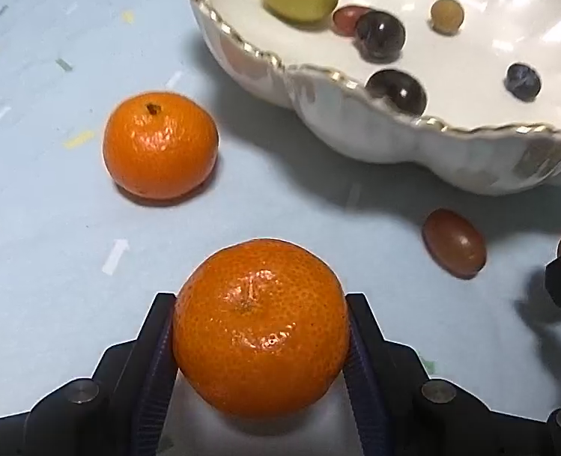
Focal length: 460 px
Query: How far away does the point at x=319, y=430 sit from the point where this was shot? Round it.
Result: Roughly 13 centimeters
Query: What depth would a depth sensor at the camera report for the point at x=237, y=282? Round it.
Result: Roughly 10 centimeters
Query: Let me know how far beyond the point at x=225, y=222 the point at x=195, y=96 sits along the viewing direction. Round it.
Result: Roughly 4 centimeters
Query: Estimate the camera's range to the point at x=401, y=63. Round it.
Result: Roughly 24 centimeters
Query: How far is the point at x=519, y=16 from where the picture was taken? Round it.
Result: Roughly 27 centimeters
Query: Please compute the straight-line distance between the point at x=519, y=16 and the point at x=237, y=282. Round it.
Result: Roughly 29 centimeters
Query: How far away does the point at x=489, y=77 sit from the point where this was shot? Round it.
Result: Roughly 24 centimeters
